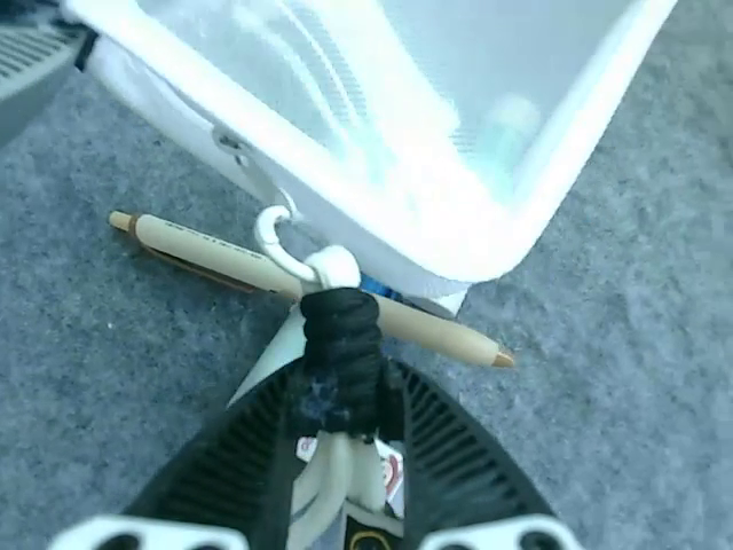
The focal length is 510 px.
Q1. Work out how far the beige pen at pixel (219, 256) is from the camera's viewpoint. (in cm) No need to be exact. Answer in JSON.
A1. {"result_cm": 17}

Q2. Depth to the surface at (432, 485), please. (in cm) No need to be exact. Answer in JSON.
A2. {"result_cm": 9}

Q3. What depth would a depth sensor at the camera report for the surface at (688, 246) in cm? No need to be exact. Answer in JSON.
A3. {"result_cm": 20}

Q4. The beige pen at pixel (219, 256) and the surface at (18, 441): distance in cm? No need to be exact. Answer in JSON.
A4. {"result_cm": 9}

